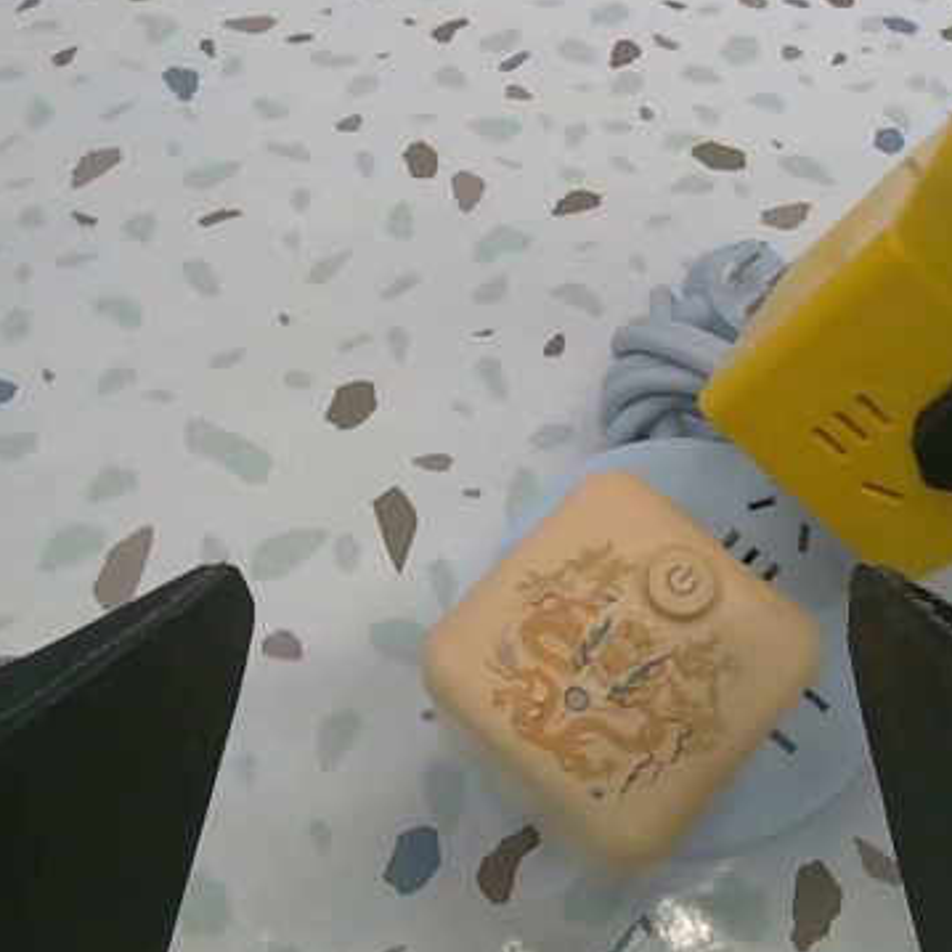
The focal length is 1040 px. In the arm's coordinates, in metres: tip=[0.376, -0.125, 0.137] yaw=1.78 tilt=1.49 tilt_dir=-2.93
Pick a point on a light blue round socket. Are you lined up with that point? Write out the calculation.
Light blue round socket: at (812, 754)
Spot straight below the gripper: (542, 692)
Offset right in the picture ≈ 0.063 m
Offset up in the picture ≈ 0.013 m (measured parallel to the ground, though from here the point appears below the landing spot)
Picture right, in the arm's axes = (cos(yaw), sin(yaw)) = (cos(1.78), sin(1.78)) = (-0.208, 0.978)
Picture up, in the arm's axes = (-sin(yaw), cos(yaw)) = (-0.978, -0.208)
Move = offset right · picture right + offset up · picture up = 0.063 · (-0.208, 0.978) + 0.013 · (-0.978, -0.208) = (-0.026, 0.059) m
Goal = tip + move = (0.376, -0.125) + (-0.026, 0.059) = (0.350, -0.066) m
Distance to move = √((-0.026)² + 0.059²) = 0.064 m
Lined up (within 0.02 m)? 0.064 ≥ 0.02, so no
